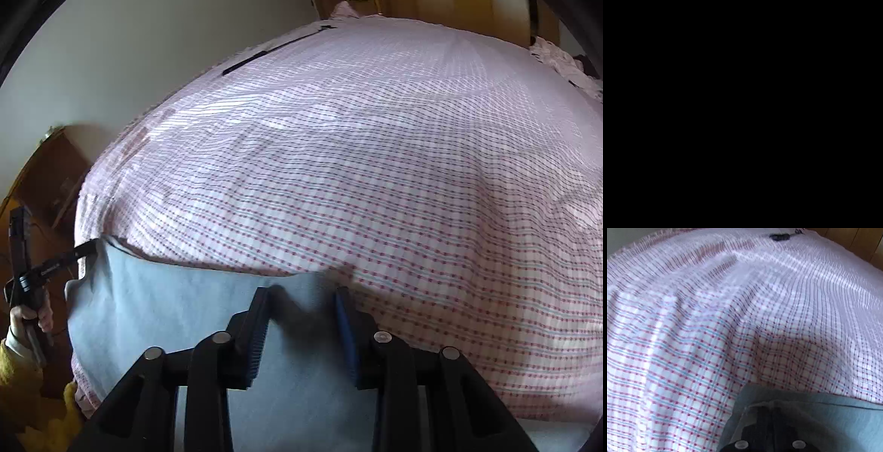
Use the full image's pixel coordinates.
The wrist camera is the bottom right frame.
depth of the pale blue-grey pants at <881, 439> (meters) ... 0.10
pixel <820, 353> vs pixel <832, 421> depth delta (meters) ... 0.03
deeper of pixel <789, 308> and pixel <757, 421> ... pixel <789, 308>
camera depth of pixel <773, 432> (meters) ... 0.08
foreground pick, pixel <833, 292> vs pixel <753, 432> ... pixel <753, 432>
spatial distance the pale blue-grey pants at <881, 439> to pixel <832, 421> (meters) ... 0.07
